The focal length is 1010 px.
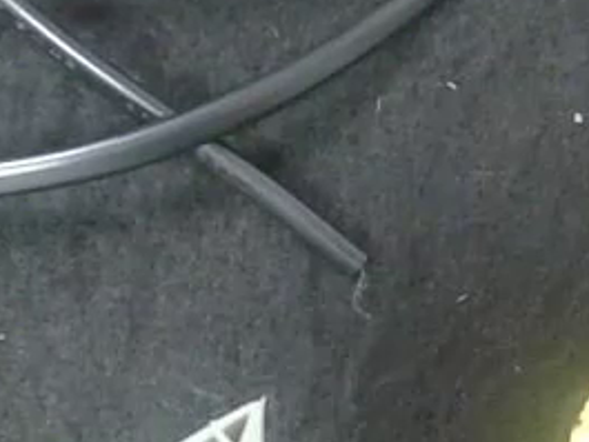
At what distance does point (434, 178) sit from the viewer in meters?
0.150

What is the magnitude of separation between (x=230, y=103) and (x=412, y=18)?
0.099 feet

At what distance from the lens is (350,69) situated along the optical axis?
153mm

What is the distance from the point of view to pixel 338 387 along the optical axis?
14.9cm

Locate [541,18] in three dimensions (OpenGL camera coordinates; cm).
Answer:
(3.7, 3.0, -15.1)

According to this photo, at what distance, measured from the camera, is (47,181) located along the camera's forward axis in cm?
14.5

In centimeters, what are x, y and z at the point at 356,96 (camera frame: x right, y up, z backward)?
(0.9, 1.9, -15.2)

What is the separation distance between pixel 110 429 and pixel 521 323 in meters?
0.063

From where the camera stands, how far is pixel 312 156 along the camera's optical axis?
0.499 feet

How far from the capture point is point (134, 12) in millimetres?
156

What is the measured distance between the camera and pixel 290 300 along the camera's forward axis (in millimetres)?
151

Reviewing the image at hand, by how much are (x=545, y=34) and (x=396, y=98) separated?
0.024 metres

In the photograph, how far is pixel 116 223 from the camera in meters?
0.154

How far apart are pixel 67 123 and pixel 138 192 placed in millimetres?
15

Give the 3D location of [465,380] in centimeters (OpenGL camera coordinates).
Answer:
(2.5, -2.4, -14.8)

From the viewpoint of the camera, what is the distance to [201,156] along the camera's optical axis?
0.501 ft

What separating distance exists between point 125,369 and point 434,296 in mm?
47

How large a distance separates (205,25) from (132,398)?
0.057m
